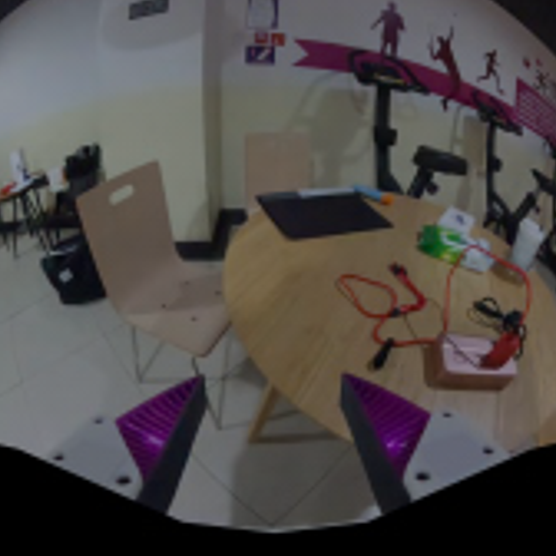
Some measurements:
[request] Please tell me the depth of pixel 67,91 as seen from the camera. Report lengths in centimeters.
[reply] Maybe 119.1 cm.
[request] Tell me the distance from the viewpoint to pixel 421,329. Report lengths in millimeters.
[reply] That's 450 mm.
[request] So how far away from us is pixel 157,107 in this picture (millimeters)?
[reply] Roughly 1307 mm from the viewpoint.
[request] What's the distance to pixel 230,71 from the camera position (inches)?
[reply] Pixel 230,71 sits about 62.7 in away.
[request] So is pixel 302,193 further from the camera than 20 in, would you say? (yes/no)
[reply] Yes.
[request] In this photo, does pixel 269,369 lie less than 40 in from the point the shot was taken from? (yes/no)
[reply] Yes.
